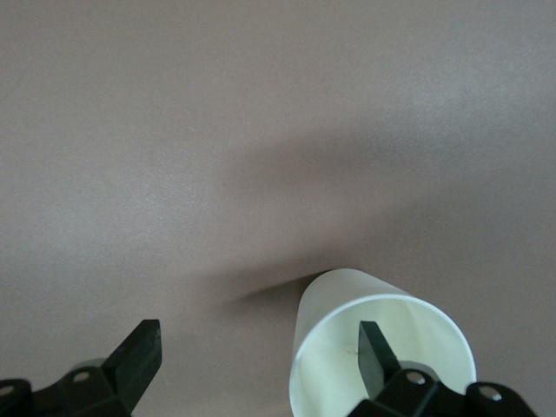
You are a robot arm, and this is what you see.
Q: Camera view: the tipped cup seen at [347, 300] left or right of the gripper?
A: Right.
